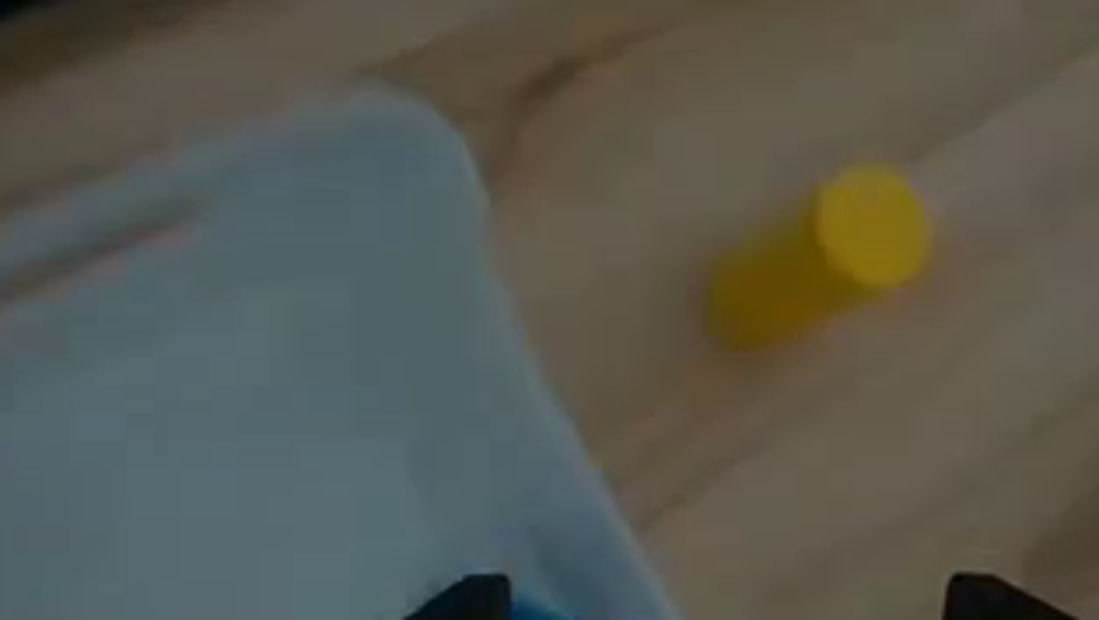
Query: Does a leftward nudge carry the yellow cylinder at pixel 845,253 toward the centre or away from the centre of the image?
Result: toward the centre
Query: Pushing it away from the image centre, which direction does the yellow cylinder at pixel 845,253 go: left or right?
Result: right
